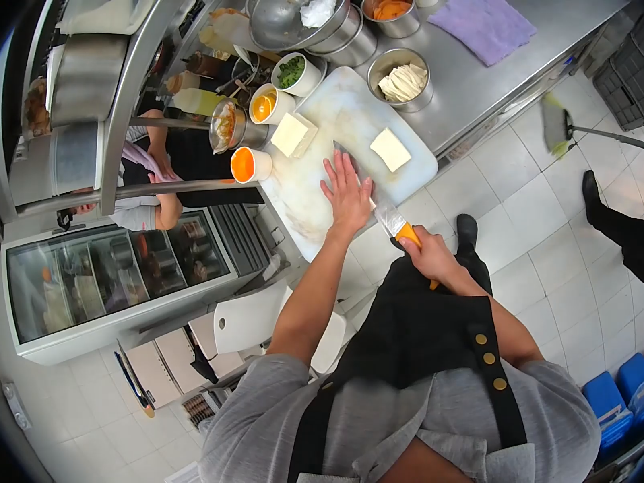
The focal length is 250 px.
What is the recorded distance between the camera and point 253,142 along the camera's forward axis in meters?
0.657

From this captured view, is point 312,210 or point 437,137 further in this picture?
point 312,210

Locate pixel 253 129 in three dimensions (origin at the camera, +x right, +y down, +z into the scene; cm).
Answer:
(-19.5, -30.9, 62.8)

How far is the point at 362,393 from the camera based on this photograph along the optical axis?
8.80 inches

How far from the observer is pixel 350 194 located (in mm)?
493

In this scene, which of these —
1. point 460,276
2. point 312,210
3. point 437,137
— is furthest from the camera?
point 312,210

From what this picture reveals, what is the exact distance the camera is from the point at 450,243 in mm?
1186

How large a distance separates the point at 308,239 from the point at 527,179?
114.5 centimetres

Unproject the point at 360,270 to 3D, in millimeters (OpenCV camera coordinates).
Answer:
(246, 186, 1574)

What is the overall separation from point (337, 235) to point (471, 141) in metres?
0.850

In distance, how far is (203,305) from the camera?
1.752 m

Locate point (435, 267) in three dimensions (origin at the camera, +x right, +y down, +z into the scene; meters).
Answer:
(0.198, 0.047, 0.403)

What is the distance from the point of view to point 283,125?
53.7 cm

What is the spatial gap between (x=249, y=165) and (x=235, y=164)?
0.045 meters

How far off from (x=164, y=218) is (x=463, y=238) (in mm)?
1312

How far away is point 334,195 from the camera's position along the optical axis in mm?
527

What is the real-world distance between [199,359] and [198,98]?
117.3 centimetres

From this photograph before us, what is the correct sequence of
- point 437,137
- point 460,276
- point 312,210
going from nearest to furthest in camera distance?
point 460,276, point 437,137, point 312,210

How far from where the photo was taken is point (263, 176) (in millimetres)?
657

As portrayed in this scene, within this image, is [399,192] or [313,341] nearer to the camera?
[313,341]

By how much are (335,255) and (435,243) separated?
0.184 meters

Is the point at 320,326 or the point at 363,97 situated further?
the point at 363,97

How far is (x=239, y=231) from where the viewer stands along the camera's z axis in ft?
5.234
